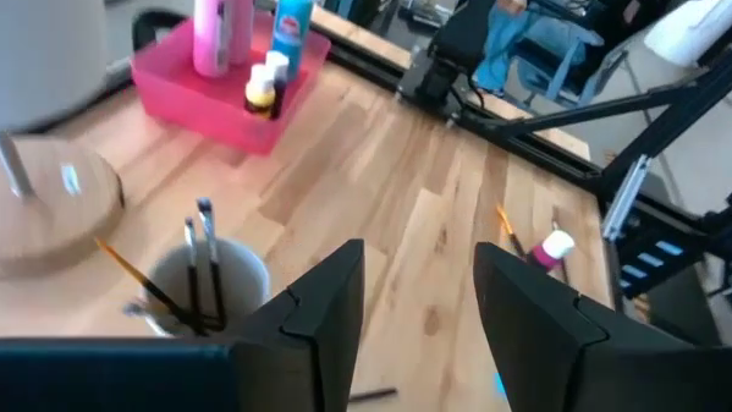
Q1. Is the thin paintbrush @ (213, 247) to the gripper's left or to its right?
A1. left

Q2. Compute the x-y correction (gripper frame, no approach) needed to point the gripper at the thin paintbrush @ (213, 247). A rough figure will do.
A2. 14 cm to the left, 8 cm down

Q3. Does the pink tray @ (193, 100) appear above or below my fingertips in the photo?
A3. above

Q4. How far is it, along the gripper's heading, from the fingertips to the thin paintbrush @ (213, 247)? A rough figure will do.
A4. 17 cm

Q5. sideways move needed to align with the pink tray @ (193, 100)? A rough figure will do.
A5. 23 cm to the left

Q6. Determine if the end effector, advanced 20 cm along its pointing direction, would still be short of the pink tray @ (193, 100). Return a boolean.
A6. true

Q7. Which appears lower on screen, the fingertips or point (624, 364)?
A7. point (624, 364)

